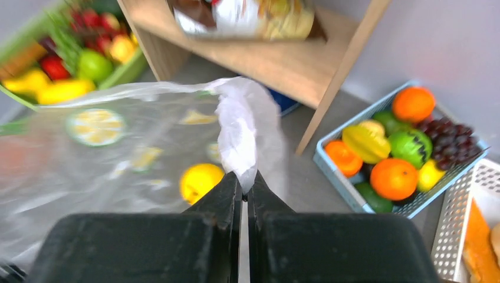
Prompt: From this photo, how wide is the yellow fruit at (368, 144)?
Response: 0.052 m

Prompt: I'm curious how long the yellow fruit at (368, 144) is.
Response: 0.092 m

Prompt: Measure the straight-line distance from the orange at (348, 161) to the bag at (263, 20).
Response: 0.319 m

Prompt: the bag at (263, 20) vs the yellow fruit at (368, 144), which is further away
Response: the yellow fruit

